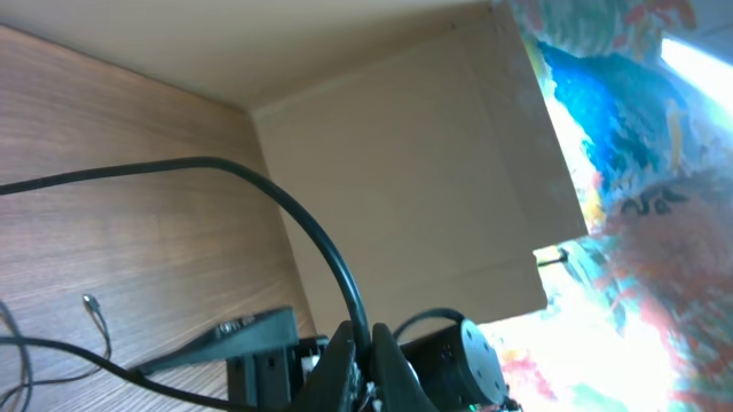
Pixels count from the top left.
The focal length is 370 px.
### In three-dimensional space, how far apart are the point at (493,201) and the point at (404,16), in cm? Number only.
50.7

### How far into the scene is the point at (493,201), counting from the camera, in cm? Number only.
97.6

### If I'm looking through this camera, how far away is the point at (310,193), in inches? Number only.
43.5

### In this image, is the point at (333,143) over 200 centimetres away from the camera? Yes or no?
no

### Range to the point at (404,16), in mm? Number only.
856

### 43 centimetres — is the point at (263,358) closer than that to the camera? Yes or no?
yes

